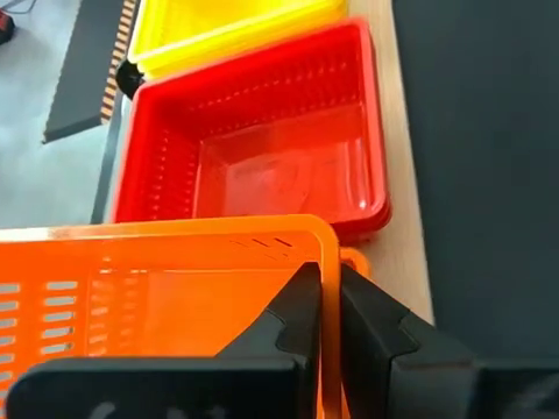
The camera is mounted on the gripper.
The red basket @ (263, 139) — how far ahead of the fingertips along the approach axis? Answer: The red basket @ (263, 139): 174 mm.
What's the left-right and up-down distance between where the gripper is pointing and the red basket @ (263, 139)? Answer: Move 30 mm to the left and 13 mm up to align with the red basket @ (263, 139).
